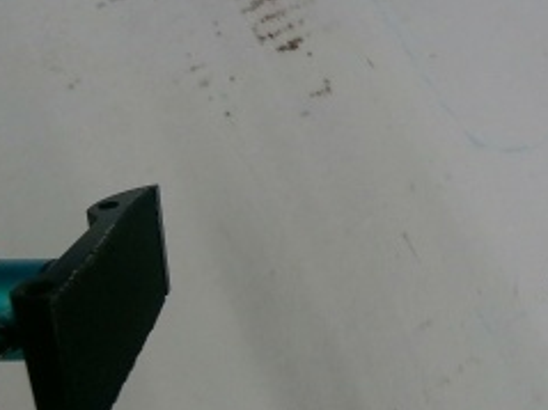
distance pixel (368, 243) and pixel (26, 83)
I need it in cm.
19.8 cm
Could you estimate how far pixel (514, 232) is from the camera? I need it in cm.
26.1 cm
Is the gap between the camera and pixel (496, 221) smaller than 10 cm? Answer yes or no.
No
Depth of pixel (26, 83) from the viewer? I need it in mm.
268 mm
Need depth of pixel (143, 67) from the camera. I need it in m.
0.275 m
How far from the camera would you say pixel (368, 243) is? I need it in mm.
255 mm
